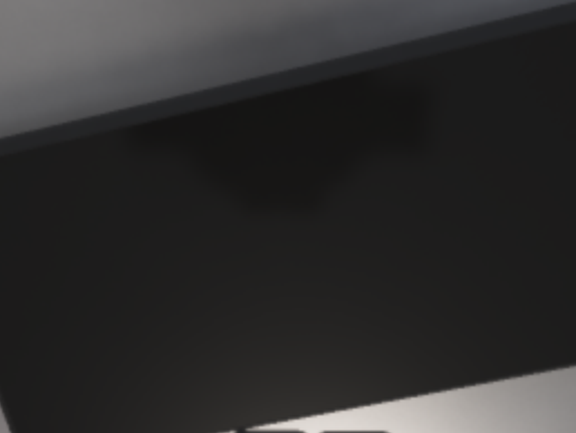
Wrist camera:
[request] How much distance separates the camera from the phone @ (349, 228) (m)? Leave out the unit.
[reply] 0.156
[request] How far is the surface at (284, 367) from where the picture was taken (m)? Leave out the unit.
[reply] 0.165
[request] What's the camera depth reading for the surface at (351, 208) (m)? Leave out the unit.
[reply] 0.154
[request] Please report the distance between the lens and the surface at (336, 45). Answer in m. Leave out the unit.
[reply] 0.152
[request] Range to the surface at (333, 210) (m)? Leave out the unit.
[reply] 0.154
